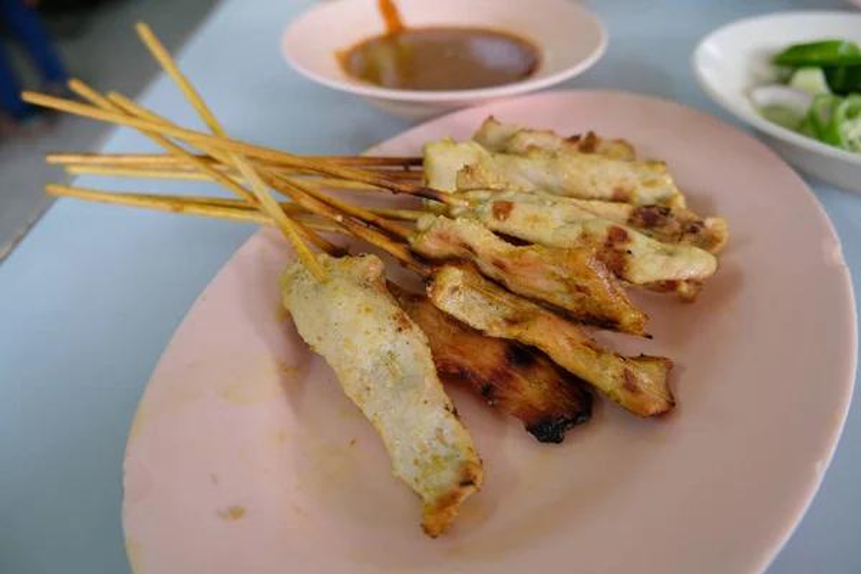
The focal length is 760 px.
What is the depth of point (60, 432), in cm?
23.3
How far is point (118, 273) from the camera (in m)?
0.279
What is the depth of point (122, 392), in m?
0.242
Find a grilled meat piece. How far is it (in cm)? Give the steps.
Pixel: (388, 378)
Endpoints: (319, 257), (462, 501)
Apparent span = sqrt((462 - 319)^2 + (501 - 257)^2) = 283 px
Real span: about 7.9 cm
Distance = focal length * real span / apparent span = 760 * 7.9 / 283 = 21.2 cm
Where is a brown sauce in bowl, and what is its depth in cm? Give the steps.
Pixel: (441, 59)
Endpoints: (340, 60), (540, 58)
Apparent span = sqrt((540 - 340)^2 + (60 - 58)^2) = 200 px
Real span: about 8.8 cm
Distance = focal length * real span / apparent span = 760 * 8.8 / 200 = 33.4 cm
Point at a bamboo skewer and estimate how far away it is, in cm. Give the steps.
Pixel: (246, 148)
Endpoints: (22, 96), (465, 204)
Apparent span = sqrt((465 - 22)^2 + (204 - 96)^2) = 456 px
Real span: about 14.3 cm
Distance = focal length * real span / apparent span = 760 * 14.3 / 456 = 23.8 cm
